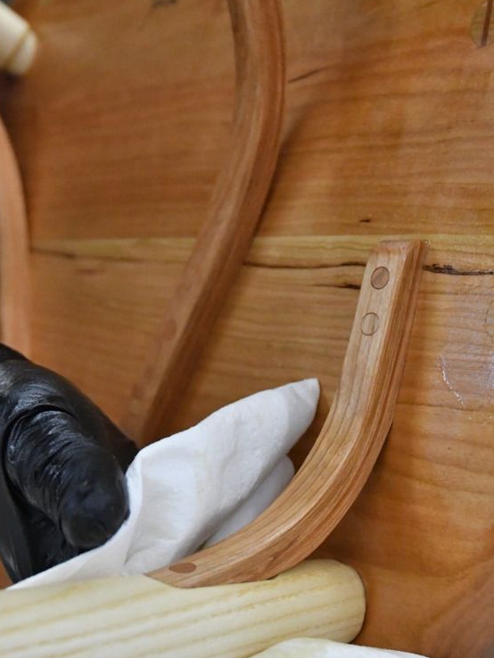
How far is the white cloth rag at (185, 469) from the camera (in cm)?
46.2
